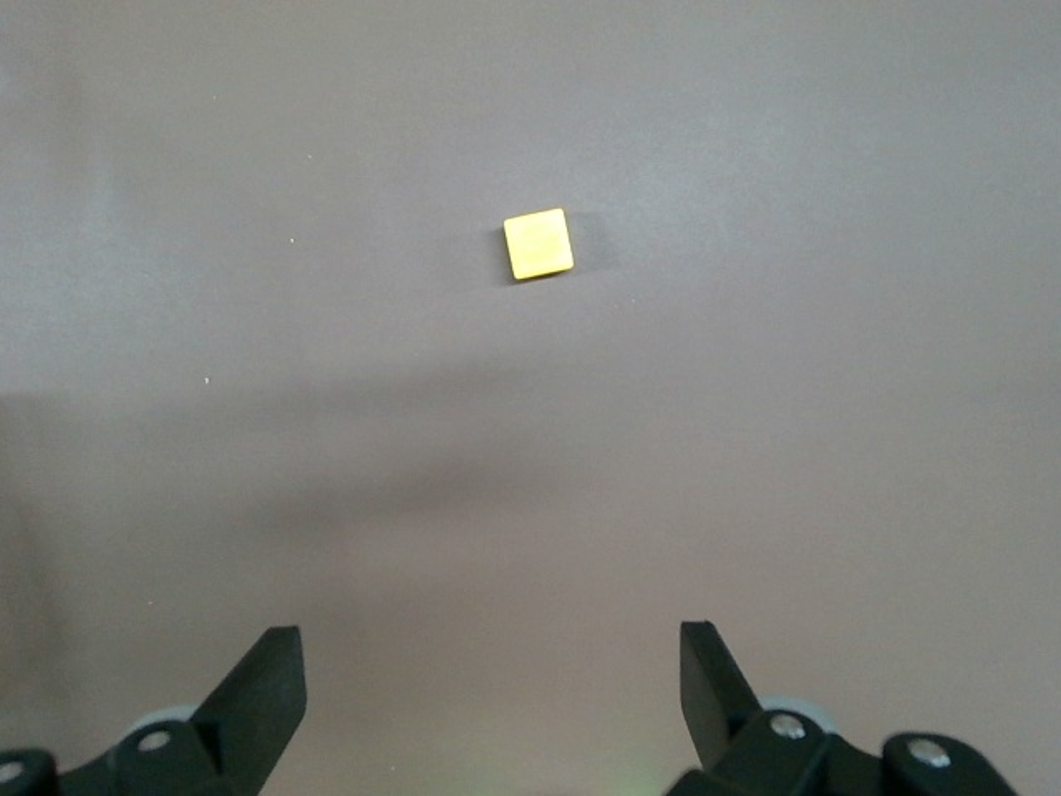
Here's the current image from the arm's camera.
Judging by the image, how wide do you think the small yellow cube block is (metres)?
around 0.049 metres
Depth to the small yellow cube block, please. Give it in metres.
around 0.529 metres
